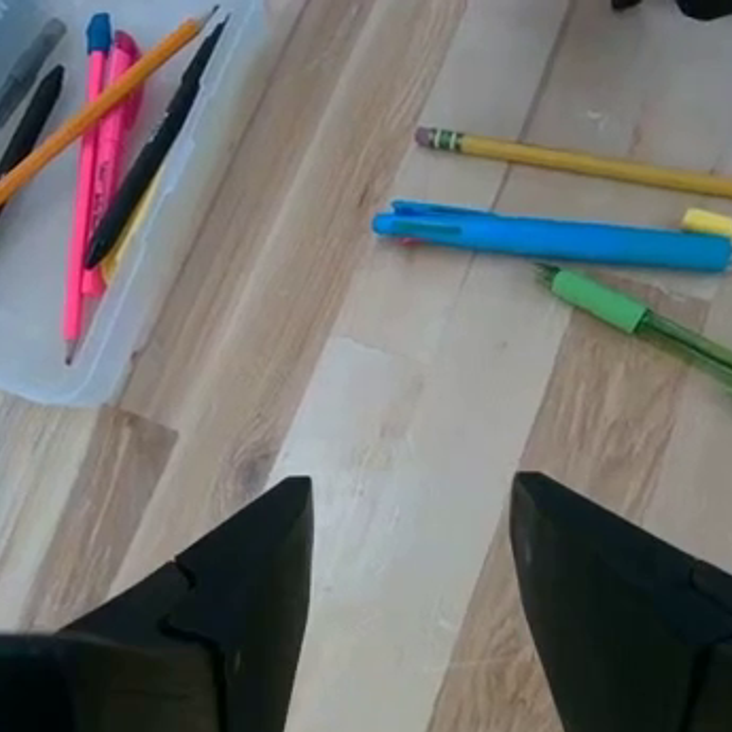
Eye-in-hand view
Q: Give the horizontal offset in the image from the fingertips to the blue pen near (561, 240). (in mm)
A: right by 68 millimetres
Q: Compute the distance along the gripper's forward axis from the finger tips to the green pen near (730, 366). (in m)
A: approx. 0.132 metres
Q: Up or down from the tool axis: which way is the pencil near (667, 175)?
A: up
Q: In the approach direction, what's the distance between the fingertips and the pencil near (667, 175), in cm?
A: approx. 18.1 centimetres
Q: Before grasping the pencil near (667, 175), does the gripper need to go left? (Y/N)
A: N
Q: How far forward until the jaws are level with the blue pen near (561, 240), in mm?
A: approx. 168 millimetres
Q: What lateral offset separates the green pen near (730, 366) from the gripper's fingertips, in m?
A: right by 0.122 metres
